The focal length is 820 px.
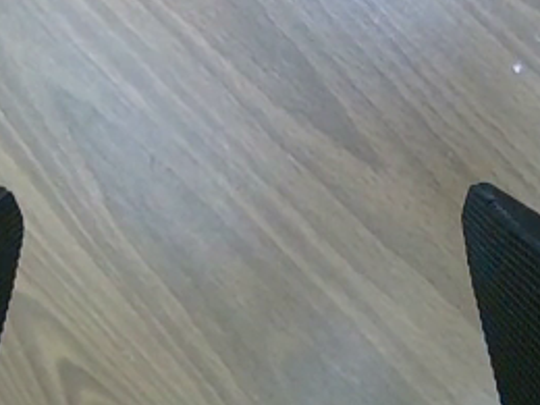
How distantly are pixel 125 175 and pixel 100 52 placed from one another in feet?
0.149

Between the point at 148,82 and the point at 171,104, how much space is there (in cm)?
1.2

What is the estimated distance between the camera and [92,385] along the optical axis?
0.995ft

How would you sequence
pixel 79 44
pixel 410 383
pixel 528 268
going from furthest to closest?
pixel 79 44, pixel 410 383, pixel 528 268

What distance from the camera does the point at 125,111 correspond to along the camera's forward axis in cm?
29.1

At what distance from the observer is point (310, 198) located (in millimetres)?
275

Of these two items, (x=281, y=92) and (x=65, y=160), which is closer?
(x=281, y=92)

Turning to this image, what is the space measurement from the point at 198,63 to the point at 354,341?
0.353 ft

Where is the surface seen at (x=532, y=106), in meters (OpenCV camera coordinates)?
(0.082, -0.030, 0.253)

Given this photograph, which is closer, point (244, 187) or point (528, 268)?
point (528, 268)

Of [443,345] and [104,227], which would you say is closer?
[443,345]

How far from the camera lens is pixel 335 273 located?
10.82 inches

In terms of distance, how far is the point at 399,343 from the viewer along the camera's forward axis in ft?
0.889

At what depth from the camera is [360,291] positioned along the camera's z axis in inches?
10.75

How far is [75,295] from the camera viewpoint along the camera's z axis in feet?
0.992

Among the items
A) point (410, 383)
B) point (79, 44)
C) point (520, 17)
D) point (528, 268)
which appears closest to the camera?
point (528, 268)

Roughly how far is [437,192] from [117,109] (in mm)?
116

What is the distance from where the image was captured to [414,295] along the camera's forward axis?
0.880 ft

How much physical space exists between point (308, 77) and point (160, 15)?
58 mm

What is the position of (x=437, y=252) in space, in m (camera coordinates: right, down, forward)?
(0.053, 0.015, 0.265)

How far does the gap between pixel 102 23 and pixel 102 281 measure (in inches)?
3.65

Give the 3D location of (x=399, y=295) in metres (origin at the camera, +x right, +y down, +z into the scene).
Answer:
(0.042, 0.030, 0.270)

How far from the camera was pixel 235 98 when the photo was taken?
10.98 inches
